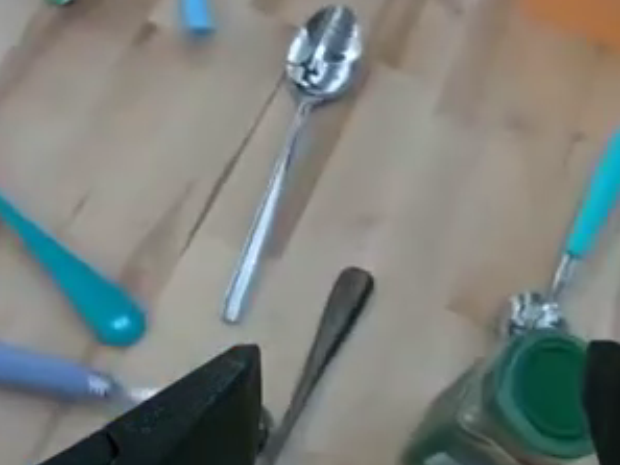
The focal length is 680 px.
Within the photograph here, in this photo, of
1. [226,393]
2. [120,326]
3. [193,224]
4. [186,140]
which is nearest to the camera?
[226,393]

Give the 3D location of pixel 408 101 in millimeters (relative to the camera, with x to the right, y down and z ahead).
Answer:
(60, -79, 406)

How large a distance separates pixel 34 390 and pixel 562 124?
1.087ft

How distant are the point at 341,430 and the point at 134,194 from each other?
0.505 ft

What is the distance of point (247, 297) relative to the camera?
328 mm

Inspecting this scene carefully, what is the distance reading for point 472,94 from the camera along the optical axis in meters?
0.417

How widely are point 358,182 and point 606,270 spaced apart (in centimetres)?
14.8

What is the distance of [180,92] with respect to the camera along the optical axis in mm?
381

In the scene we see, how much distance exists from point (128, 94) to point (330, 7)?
0.126m

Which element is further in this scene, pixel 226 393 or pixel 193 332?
pixel 193 332

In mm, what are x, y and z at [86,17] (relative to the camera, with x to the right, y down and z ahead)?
(-126, -122, 397)

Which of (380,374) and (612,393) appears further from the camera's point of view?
(380,374)

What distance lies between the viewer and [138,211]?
34.1 centimetres

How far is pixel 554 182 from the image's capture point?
39.3cm

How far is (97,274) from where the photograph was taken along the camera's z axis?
1.029 feet

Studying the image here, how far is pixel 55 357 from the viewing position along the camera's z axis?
300 millimetres

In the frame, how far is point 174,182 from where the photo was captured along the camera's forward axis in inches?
13.89

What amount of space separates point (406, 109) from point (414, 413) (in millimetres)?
183

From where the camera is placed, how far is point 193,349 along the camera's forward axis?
0.311m

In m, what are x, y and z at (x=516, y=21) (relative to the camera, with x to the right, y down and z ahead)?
(0.142, -0.145, 0.457)

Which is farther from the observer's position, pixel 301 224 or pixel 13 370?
pixel 301 224

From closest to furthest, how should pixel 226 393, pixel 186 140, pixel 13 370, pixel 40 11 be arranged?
1. pixel 226 393
2. pixel 13 370
3. pixel 186 140
4. pixel 40 11

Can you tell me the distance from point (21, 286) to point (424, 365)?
19.0 centimetres
